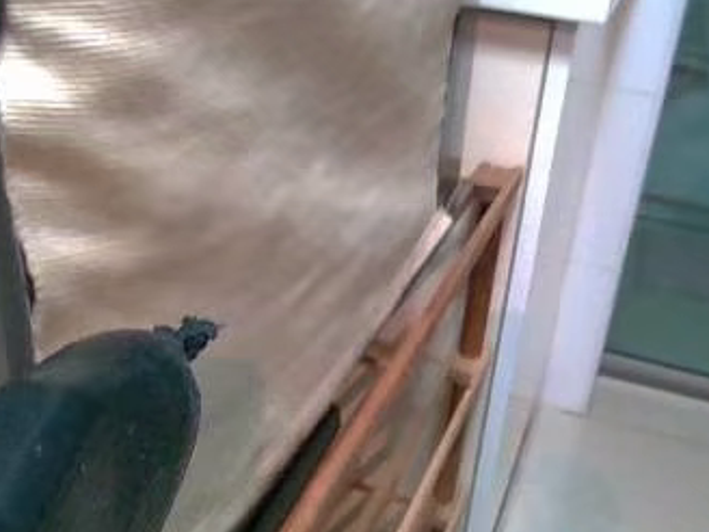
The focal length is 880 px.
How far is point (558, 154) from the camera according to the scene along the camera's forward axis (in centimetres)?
71.8

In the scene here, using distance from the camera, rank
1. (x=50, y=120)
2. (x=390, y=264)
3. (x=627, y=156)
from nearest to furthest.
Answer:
(x=50, y=120)
(x=390, y=264)
(x=627, y=156)

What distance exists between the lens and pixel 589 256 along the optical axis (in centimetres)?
120.6

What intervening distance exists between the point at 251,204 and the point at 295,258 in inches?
1.81

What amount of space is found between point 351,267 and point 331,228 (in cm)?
3.5

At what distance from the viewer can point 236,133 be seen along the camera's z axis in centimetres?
26.5

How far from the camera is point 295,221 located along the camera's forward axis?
12.52 inches

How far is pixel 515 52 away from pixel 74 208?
0.513 m

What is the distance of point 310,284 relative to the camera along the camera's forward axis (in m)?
0.344

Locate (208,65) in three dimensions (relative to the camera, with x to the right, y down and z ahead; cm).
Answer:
(-4.0, -5.5, 24.4)

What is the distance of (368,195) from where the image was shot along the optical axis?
0.388m

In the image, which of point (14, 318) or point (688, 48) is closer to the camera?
point (14, 318)

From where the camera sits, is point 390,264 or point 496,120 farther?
point 496,120

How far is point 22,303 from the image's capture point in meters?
0.225

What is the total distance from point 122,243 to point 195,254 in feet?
0.103

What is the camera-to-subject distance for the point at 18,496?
0.209 feet

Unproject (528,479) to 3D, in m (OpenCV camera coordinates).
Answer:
(0.237, 0.291, 1.194)

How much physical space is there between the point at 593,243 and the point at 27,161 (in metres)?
1.066

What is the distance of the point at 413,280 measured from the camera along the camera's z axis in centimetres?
49.9

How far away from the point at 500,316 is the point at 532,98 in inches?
7.79

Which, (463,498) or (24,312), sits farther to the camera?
(463,498)

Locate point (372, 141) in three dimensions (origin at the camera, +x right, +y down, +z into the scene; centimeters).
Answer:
(0.8, -5.4, 38.0)

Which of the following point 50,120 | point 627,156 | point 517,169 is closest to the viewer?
point 50,120
